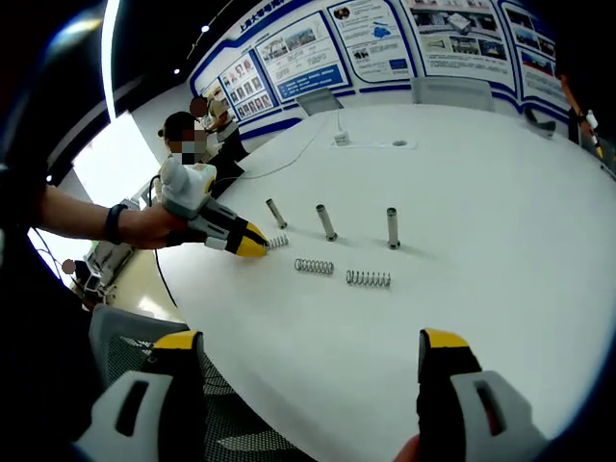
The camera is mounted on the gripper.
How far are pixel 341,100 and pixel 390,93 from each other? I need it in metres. ~0.622 metres.
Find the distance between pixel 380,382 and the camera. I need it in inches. ~5.6 inches.
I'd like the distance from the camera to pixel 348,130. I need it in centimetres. ~64.5 centimetres.
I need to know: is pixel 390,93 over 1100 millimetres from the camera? Yes.
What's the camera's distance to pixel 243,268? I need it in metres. ~0.319 metres.
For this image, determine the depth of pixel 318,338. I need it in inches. ~7.8 inches.
